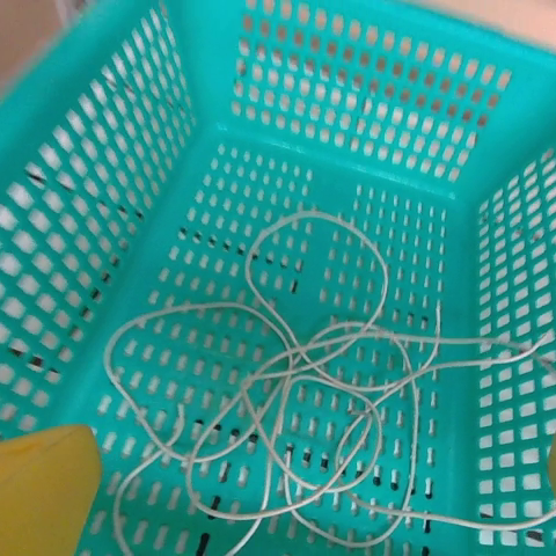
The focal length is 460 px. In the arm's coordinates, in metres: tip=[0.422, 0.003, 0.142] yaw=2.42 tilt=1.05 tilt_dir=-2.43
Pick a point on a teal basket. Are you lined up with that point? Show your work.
Teal basket: at (331, 81)
Spot straight below the gripper: (256, 512)
Gap right in the image: about 0.024 m
Gap up in the image: about 0.242 m
Image right, in the arm's axes = (cos(yaw), sin(yaw)) = (cos(2.42), sin(2.42)) = (-0.751, 0.661)
Image up, in the arm's axes = (-sin(yaw), cos(yaw)) = (-0.661, -0.751)
Move = gap right * image right + gap up * image up = 0.024 * (-0.751, 0.661) + 0.242 * (-0.661, -0.751) = (-0.178, -0.166) m
Goal = tip + move = (0.422, 0.003) + (-0.178, -0.166) = (0.244, -0.163) m
Length of the move = sqrt((-0.178)^2 + (-0.166)^2) = 0.243 m
Lined up (within 0.02 m)? 0.243 >= 0.02, so no
